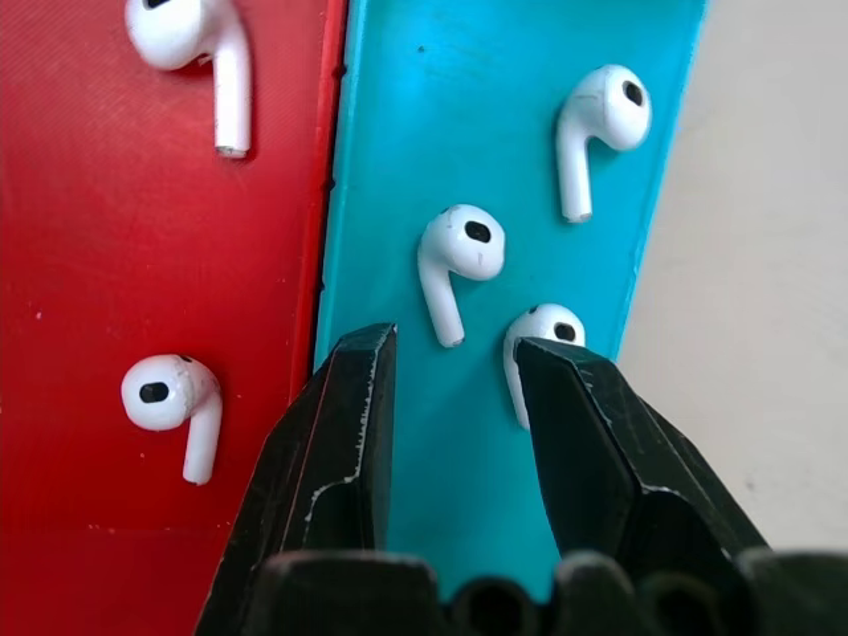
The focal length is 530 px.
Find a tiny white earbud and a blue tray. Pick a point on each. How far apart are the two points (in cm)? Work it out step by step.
Tiny white earbud: pixel (166, 390), depth ≈ 9.4 cm
Blue tray: pixel (455, 86), depth ≈ 10.1 cm
Gap across the image ≈ 7.8 cm
Depth gap = 10.1 - 9.4 = 0.7 cm
Straight-line distance = sqrt(gap across the image^2 + depth gap^2) = sqrt(7.8^2 + 0.7^2) = 7.8 cm
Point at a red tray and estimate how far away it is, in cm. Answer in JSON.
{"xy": [146, 244], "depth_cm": 10.1}
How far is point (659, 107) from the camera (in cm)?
11.5
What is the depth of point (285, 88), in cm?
10.1
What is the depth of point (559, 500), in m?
0.079
